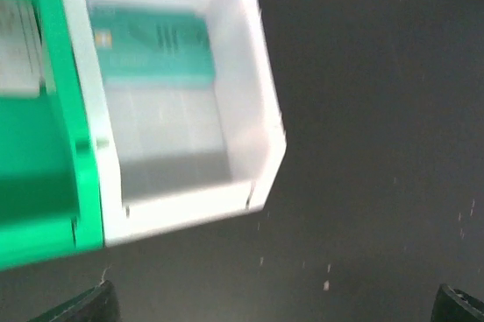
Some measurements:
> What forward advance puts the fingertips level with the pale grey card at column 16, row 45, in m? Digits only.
0.16
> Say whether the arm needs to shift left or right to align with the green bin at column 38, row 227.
left
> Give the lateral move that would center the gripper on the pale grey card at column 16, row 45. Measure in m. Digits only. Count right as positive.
-0.17
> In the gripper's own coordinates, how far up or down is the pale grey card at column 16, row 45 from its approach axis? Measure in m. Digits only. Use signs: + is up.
0.06
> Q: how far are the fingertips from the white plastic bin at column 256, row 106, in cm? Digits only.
17
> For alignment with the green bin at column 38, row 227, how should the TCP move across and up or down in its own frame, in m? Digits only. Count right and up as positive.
[-0.13, -0.03]
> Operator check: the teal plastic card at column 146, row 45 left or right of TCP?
left
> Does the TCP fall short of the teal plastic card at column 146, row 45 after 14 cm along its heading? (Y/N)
Y
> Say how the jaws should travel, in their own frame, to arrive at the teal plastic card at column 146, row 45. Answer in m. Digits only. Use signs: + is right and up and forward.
[-0.10, 0.06, 0.21]
